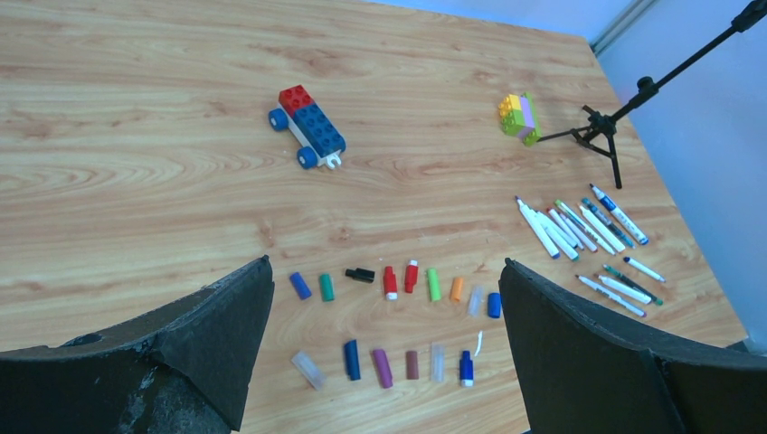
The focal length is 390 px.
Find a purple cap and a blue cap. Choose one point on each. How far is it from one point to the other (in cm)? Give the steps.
Purple cap: at (379, 354), depth ≈ 42.9 cm
Blue cap: at (302, 288), depth ≈ 43.0 cm
Difference in the image plane ≈ 11.1 cm
Depth difference = 43.0 - 42.9 = 0.1 cm
Distance = √(difference in the image plane² + depth difference²) = √(11.1² + 0.1²) = 11.1 cm
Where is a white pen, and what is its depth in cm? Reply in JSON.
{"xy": [629, 261], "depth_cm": 64.5}
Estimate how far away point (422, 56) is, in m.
0.674
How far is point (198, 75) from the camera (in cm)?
50.1
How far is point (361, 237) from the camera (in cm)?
49.0
